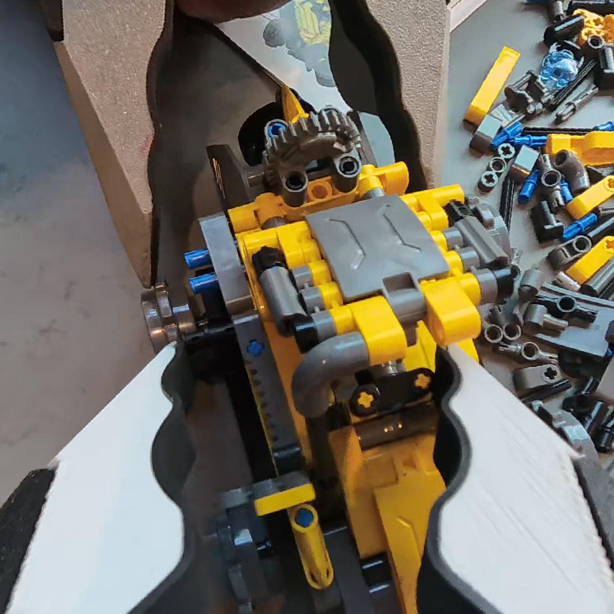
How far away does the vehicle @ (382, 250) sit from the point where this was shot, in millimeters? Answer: approximately 115 millimeters
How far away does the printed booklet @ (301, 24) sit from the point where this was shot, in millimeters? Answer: approximately 249 millimeters
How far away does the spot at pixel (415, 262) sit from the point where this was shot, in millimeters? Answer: approximately 111 millimeters
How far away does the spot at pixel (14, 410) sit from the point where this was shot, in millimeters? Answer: approximately 183 millimeters
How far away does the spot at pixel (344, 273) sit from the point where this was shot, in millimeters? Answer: approximately 111 millimeters
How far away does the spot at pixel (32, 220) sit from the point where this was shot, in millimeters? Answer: approximately 212 millimeters
